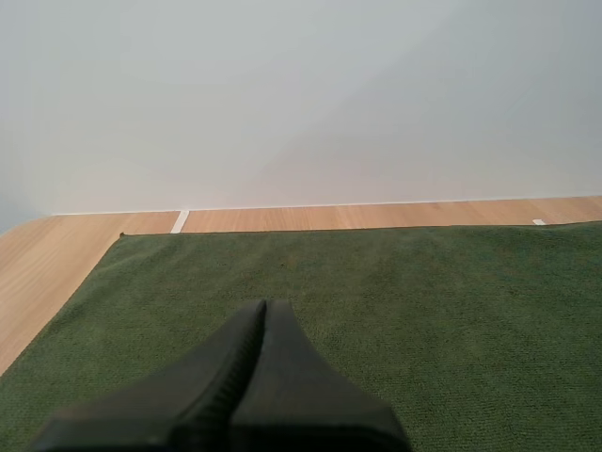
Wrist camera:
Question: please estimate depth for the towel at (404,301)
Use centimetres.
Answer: around 32.0 centimeters

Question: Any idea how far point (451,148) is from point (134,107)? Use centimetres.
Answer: around 38.7 centimeters

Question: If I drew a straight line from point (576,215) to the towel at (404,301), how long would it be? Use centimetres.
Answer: around 30.2 centimeters

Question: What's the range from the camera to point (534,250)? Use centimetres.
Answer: around 38.7 centimeters

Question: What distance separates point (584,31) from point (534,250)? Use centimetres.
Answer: around 24.9 centimeters

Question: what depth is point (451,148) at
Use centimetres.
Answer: around 46.2 centimeters

